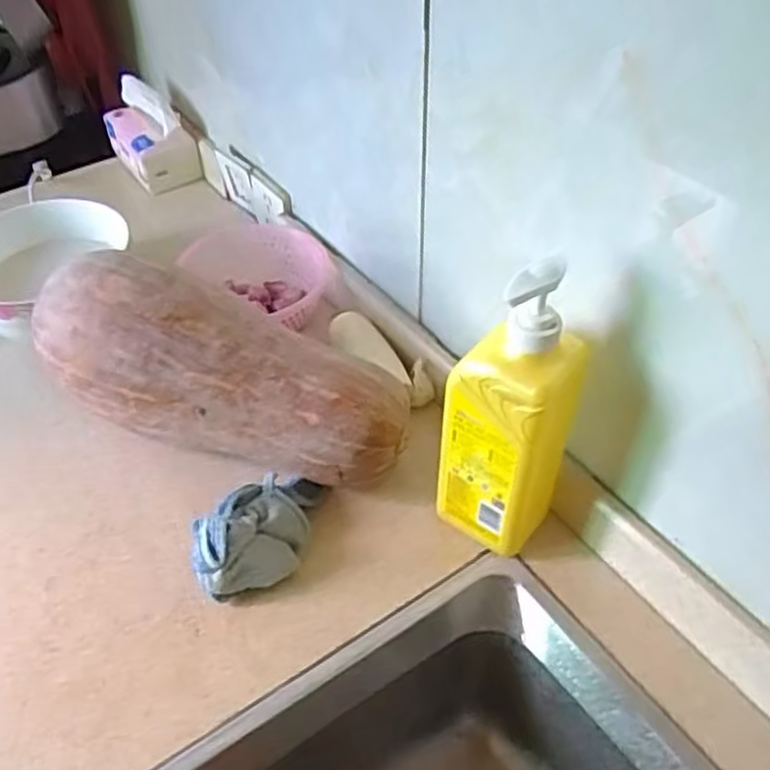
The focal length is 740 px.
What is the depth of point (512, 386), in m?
0.542
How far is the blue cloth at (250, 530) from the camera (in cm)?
64.3
